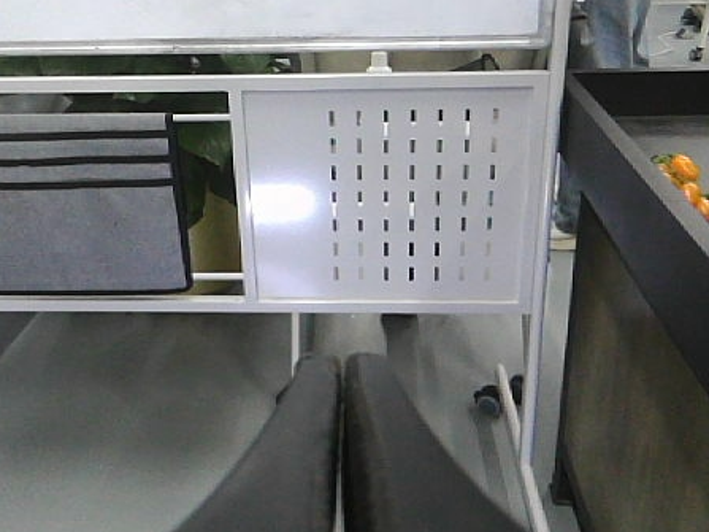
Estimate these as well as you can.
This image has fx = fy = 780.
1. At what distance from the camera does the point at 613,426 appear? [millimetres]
1073 mm or so.
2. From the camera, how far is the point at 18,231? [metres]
Roughly 1.209 m.
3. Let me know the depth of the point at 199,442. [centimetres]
About 159.1 cm.
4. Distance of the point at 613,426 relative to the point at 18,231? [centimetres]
I get 91.4 cm.
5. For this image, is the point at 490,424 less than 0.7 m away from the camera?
no
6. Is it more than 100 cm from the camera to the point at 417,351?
yes
